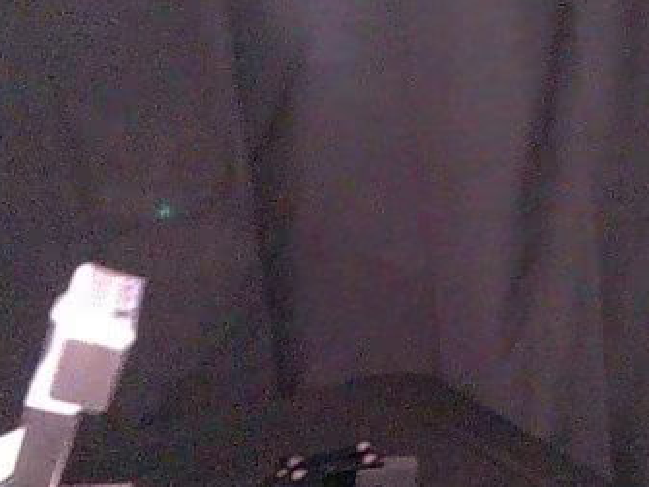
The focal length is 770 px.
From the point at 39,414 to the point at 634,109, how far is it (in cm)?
71.8

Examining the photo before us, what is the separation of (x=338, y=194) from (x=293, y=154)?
0.215 feet

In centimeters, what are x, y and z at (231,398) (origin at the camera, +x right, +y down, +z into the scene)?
(-10.3, 17.5, 86.4)

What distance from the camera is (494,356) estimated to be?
2.966 feet

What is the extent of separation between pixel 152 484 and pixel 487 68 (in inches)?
21.36

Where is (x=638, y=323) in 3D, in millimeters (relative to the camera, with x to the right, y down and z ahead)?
(370, 93, 860)

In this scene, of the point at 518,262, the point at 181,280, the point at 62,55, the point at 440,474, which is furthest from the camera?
the point at 518,262

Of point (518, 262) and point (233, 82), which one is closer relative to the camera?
point (233, 82)

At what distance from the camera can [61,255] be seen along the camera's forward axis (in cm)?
78.6

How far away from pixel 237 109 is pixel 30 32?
19.4 centimetres

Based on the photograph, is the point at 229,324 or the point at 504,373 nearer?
the point at 229,324

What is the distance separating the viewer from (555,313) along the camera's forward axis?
88.8 centimetres

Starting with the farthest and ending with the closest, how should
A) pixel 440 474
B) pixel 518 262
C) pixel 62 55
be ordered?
pixel 518 262, pixel 62 55, pixel 440 474

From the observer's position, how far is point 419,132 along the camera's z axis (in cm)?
83.9

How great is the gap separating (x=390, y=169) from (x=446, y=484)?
13.98 inches

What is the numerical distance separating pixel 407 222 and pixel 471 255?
86mm

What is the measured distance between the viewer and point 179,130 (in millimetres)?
784

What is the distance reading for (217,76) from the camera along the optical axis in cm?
78.0

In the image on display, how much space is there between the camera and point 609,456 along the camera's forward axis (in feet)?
2.98

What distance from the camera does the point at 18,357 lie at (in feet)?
2.63

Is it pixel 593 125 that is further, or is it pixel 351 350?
pixel 351 350

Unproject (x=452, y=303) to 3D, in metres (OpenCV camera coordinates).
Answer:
(0.152, 0.071, 0.895)

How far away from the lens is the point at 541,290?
34.80 inches
